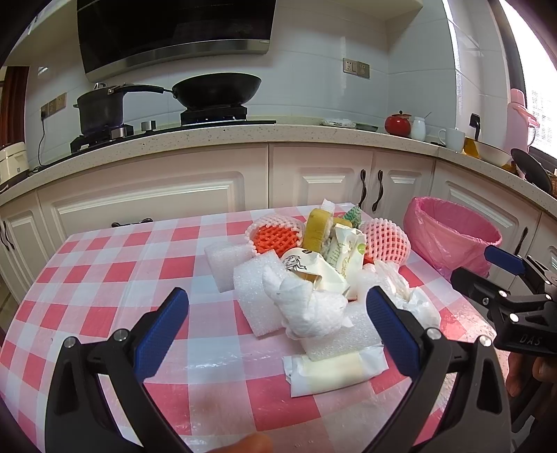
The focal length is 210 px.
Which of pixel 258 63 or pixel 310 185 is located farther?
pixel 258 63

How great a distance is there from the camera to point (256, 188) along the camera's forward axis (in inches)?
19.91

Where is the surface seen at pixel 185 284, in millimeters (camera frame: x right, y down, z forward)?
(-131, 79, 278)

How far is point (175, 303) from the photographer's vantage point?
0.314 ft

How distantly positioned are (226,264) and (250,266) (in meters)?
0.056

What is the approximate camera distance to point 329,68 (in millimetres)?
856

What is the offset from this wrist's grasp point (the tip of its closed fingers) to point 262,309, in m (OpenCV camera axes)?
(-0.013, 0.037, 0.054)

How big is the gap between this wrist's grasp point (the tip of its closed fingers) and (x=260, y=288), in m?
0.070

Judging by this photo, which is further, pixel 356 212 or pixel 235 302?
pixel 356 212

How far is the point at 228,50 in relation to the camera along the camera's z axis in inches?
26.81

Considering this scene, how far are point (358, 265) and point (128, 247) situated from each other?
41.1 centimetres

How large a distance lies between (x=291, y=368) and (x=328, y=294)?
0.254ft

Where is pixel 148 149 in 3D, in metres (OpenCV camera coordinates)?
(-0.273, -0.168, 0.373)

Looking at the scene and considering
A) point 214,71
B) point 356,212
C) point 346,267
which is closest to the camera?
point 346,267

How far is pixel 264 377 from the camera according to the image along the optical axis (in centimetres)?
16.8

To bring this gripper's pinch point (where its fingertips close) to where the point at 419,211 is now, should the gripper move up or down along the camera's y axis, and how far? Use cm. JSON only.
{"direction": "up", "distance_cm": 7.0}

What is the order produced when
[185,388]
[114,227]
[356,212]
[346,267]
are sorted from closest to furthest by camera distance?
[185,388]
[346,267]
[356,212]
[114,227]

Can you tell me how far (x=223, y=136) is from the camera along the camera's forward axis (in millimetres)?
404

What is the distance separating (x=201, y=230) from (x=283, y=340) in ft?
0.948

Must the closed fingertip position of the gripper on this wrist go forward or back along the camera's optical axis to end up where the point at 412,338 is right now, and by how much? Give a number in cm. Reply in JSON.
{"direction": "back", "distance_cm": 6.6}

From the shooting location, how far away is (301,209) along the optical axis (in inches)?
20.19

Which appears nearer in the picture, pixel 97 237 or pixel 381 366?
pixel 381 366

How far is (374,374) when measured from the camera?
148mm

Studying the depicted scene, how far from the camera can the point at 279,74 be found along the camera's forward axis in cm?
83.9

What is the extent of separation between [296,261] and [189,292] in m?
0.156

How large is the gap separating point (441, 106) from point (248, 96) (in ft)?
2.806

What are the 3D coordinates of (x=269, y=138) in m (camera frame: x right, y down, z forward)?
(-0.017, -0.193, 0.426)
